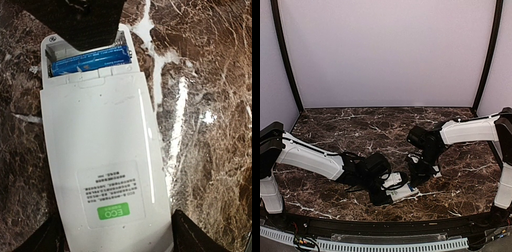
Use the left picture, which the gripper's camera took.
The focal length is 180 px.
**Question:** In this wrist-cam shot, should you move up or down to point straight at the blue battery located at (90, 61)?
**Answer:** Up.

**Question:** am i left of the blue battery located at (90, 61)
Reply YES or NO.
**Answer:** NO.

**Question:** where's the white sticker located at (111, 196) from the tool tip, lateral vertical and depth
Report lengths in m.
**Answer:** Left 0.003 m, up 0.024 m, back 0.002 m.

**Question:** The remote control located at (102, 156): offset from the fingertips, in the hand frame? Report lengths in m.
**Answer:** Left 0.007 m, up 0.040 m, forward 0.007 m.

